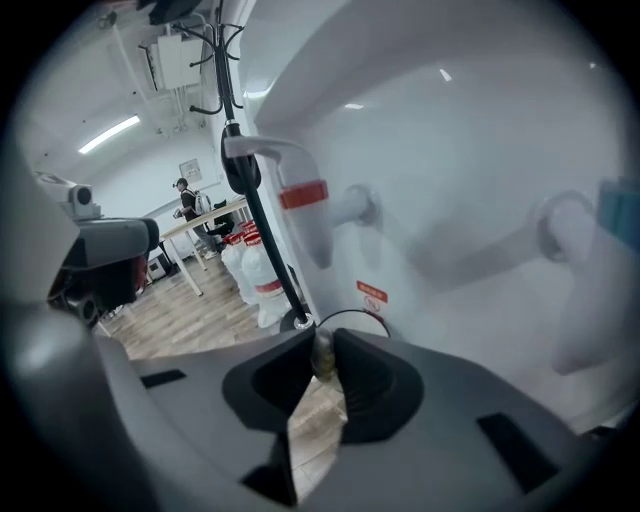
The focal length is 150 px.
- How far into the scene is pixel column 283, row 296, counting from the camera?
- Pixel column 283, row 296 sits about 0.91 m away.
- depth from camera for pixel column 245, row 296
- Close to 1.02 m.
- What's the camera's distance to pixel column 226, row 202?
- Roughly 3.13 m from the viewpoint.
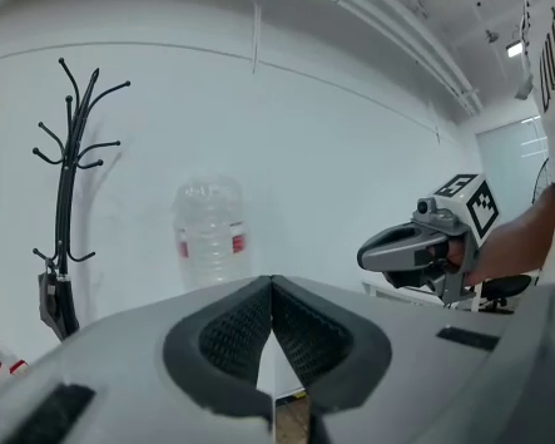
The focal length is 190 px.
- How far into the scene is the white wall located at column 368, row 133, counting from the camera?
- The white wall located at column 368, row 133 sits about 1.31 m away.
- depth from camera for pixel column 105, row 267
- Close to 0.66 m.
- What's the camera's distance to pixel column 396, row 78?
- Roughly 1.54 m from the viewpoint.
